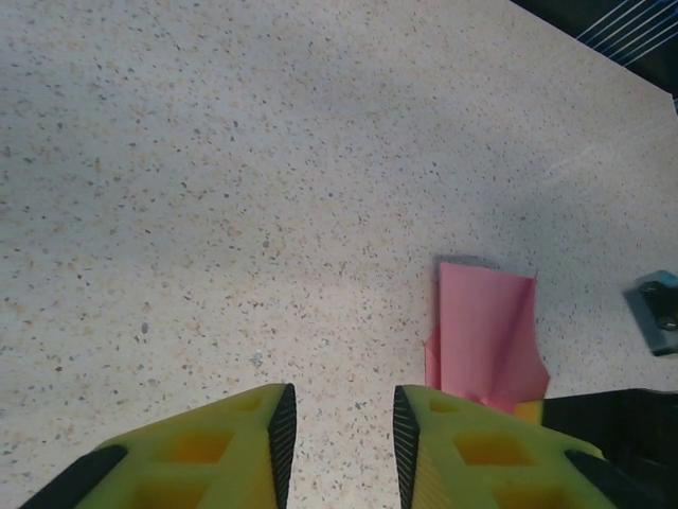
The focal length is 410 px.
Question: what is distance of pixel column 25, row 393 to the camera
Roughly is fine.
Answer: Looks like 188 mm.

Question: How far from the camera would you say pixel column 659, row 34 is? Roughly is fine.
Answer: It's 552 mm away.

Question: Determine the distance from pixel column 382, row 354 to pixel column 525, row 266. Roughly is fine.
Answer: About 178 mm, straight-line.

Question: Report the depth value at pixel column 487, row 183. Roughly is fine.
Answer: 379 mm from the camera.

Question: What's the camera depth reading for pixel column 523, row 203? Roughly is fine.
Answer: It's roughly 396 mm from the lens.

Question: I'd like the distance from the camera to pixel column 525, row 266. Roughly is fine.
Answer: Estimated at 374 mm.

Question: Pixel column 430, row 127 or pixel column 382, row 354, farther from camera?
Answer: Pixel column 430, row 127 is further.

